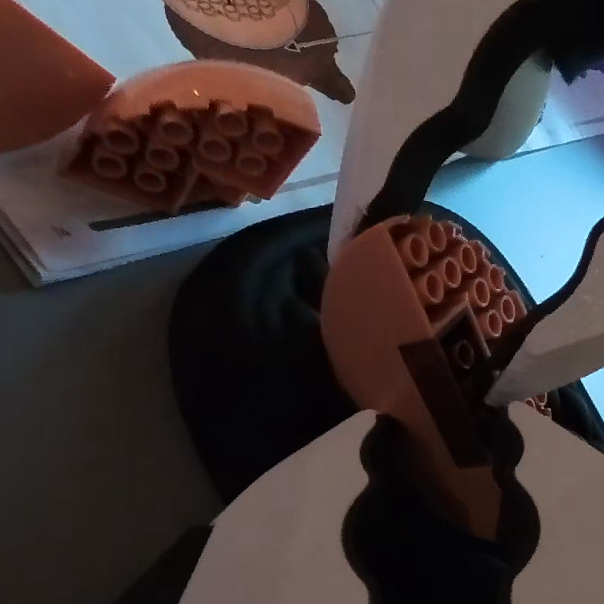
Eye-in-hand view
Tell me how far into the scene the tan quarter brick seen at column 196, row 144 sits, measured from the camera.
about 5.9 inches
Checking: how far is the point at column 506, row 404 from the point at column 535, row 178?
about 6.9 inches
what is distance between the dark brown brick seen at column 443, row 407 and the tan quarter brick seen at column 196, row 144
about 3.0 inches
How much distance separates the camera from the dark brown brick seen at column 443, row 407?
about 5.0 inches
What's the depth of the tan rounded brick assembly seen at column 379, row 327 in this frame?
about 5.2 inches
How far is the point at column 94, row 430 to the tan rounded brick assembly seen at column 379, row 327?
about 2.4 inches
